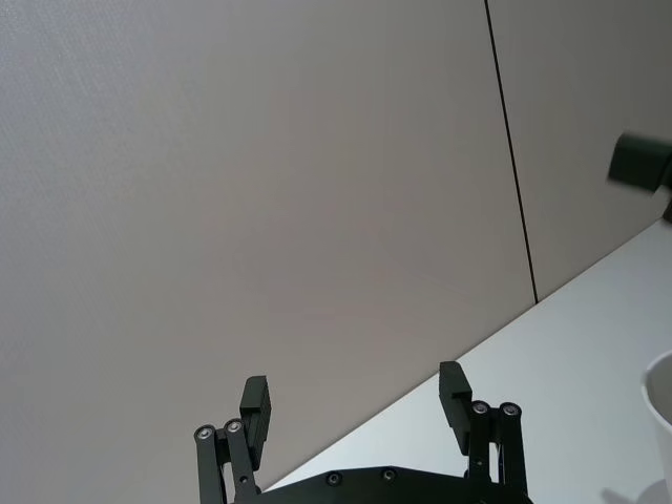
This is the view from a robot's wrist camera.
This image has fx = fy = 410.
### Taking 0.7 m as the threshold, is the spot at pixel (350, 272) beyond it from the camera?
Nope

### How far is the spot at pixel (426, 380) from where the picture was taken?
46.1 cm

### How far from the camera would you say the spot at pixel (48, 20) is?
26.2 cm

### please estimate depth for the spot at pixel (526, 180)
50.4 cm

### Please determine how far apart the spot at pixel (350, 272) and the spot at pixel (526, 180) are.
26.6 cm

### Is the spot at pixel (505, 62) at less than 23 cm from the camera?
Nope

